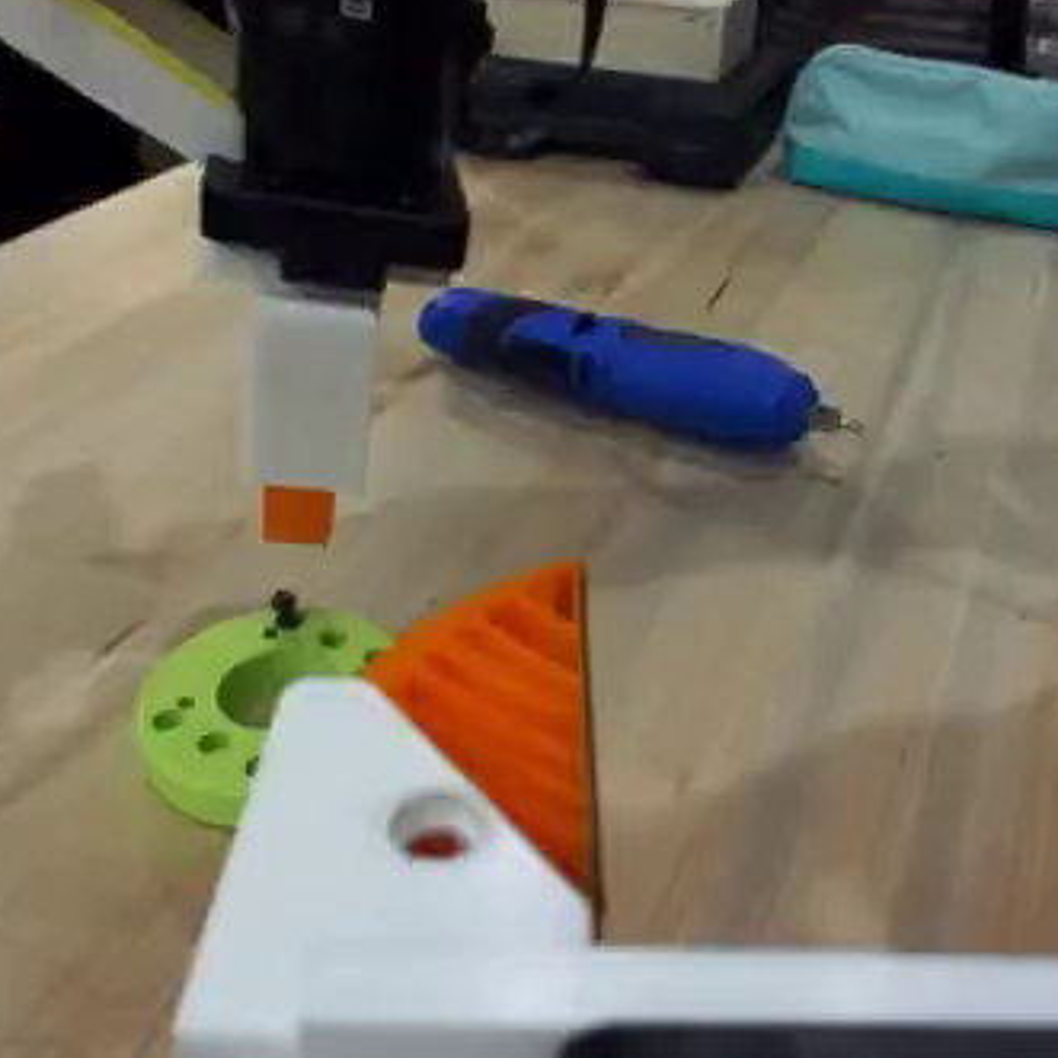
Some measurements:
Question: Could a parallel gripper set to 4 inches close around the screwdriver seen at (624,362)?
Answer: yes

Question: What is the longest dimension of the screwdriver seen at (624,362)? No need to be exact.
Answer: about 9 inches

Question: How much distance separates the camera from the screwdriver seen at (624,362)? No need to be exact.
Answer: about 21 inches

